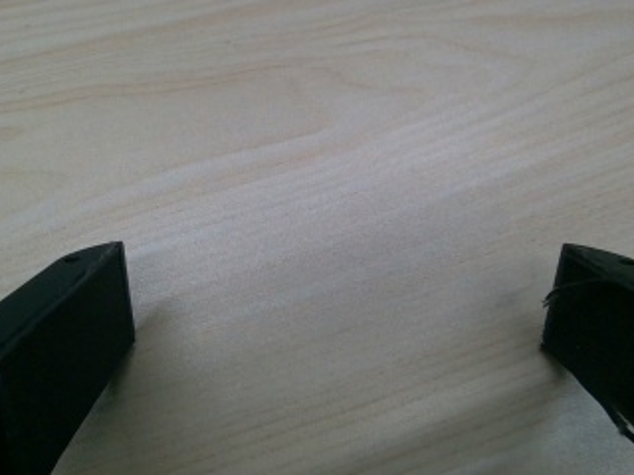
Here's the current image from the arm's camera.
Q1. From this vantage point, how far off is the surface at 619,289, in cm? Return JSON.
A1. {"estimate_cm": 7.3}

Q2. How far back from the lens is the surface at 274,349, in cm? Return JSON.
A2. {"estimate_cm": 10.1}

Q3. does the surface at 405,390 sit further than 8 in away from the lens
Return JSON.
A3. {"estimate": false}

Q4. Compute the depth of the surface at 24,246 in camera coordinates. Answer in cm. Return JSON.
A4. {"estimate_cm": 10.9}

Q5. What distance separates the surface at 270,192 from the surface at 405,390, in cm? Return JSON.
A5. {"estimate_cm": 6.0}

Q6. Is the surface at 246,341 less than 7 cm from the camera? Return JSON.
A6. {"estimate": false}

